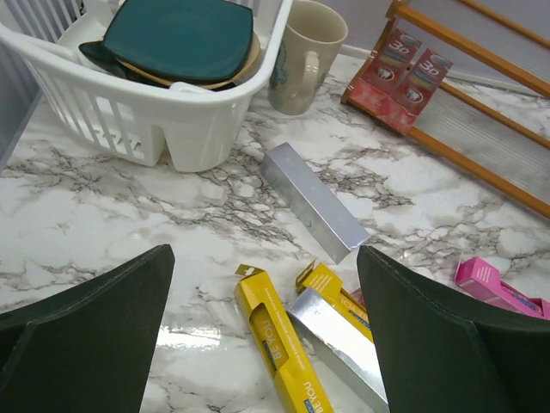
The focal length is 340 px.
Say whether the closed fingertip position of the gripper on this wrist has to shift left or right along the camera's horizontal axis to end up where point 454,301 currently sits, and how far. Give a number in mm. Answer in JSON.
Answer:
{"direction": "right", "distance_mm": 51}

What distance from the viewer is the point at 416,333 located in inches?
3.46

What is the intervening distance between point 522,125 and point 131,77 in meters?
0.725

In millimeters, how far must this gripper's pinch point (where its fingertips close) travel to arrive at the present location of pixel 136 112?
250

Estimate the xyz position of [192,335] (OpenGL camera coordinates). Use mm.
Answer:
(-91, -133, -358)

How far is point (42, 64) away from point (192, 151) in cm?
15.8

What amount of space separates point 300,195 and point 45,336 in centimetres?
37.0

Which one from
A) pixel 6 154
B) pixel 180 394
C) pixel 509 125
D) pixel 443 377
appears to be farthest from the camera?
pixel 509 125

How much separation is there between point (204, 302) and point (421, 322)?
0.324 metres

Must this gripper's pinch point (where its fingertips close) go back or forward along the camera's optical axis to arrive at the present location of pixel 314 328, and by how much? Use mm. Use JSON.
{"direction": "forward", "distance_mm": 195}

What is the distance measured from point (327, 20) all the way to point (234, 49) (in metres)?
0.138

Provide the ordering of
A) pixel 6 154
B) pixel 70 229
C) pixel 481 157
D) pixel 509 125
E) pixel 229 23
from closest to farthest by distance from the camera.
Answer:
pixel 70 229, pixel 6 154, pixel 229 23, pixel 481 157, pixel 509 125

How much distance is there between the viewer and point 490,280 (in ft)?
1.422

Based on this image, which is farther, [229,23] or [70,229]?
[229,23]

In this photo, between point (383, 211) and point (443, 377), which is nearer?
point (443, 377)

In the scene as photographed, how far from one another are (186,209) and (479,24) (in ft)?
1.740

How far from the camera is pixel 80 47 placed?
431 mm

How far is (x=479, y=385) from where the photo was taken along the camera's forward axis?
0.063m

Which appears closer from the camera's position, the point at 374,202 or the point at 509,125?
the point at 374,202

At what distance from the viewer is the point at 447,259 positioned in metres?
0.475

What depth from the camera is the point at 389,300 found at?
108mm

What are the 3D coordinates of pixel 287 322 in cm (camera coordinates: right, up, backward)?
(1.0, -11.5, -34.6)

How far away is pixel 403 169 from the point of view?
0.540 m

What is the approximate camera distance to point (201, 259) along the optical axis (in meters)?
0.400

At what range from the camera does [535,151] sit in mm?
637

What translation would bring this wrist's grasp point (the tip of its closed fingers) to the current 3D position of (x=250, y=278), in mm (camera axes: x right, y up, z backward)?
(-22, -54, -212)

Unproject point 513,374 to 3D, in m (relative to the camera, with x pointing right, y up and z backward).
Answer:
(0.040, -0.027, -0.056)
